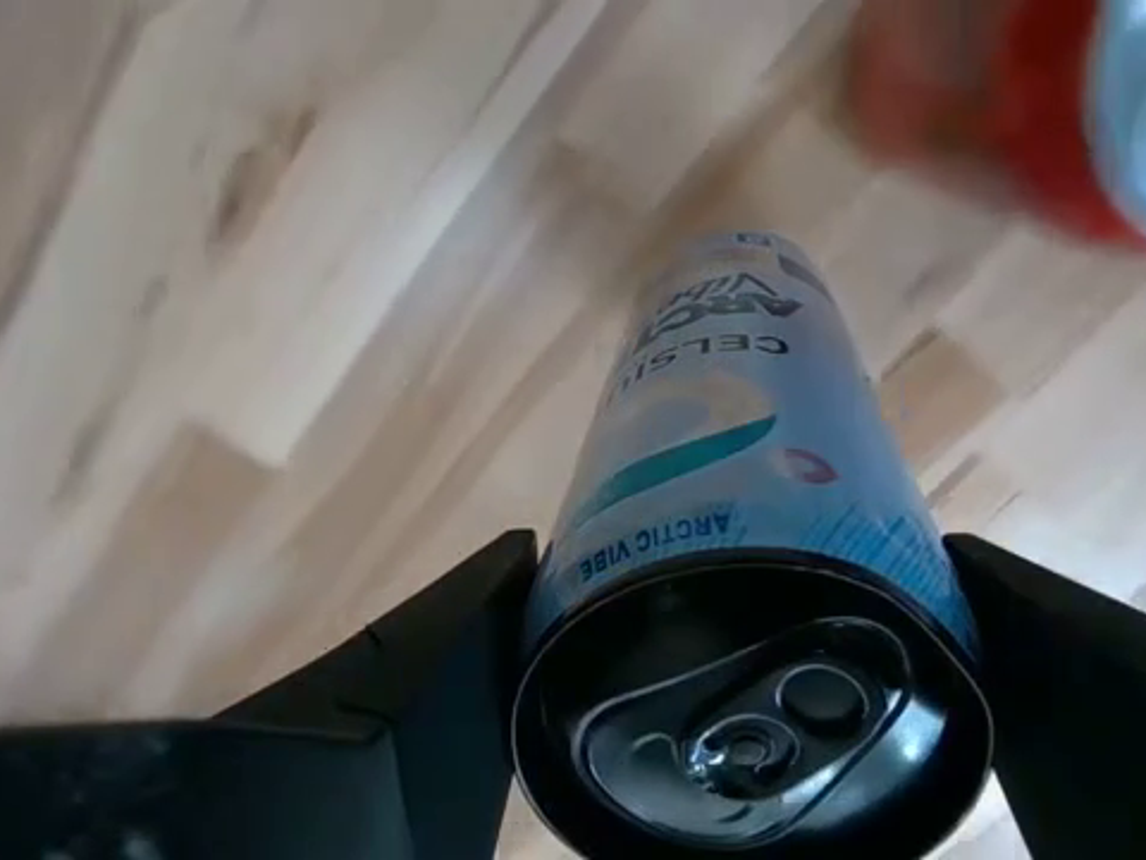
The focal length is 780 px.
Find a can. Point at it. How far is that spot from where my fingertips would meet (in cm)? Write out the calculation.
Where the fingertips would meet: pixel (760, 561), depth ≈ 10.9 cm
Can: pixel (753, 715), depth ≈ 8.4 cm
Ahead = object depth - fingertip depth = 8.4 - 10.9 = -2.5 cm
Right of the fingertips ≈ -0.3 cm
Down from the fingertips ≈ 1.3 cm
Total distance = √(ahead² + right² + down²) = √((-2.5)² + (-0.3)² + 1.3²) = 2.8 cm
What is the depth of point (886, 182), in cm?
22.7
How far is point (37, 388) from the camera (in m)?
0.24
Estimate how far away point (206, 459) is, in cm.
25.4
